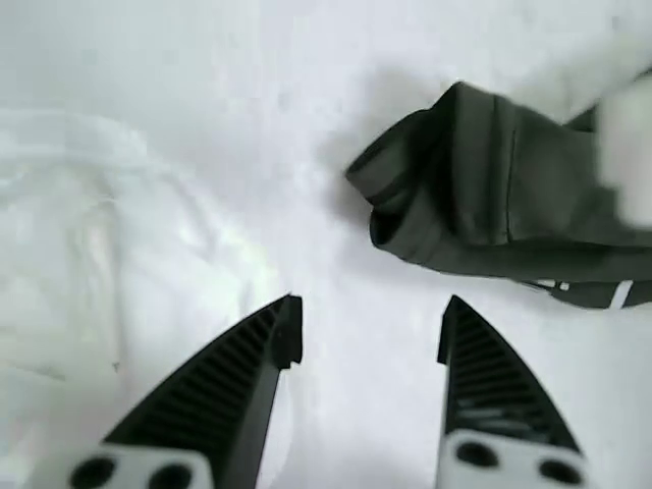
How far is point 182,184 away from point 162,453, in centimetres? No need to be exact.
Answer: Approximately 15 centimetres
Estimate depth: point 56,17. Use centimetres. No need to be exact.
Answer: Approximately 19 centimetres
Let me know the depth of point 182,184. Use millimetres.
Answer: Approximately 206 millimetres
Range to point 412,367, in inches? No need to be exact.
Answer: Approximately 9 inches
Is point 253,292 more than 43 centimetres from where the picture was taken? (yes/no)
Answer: No
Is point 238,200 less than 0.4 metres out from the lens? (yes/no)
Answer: Yes
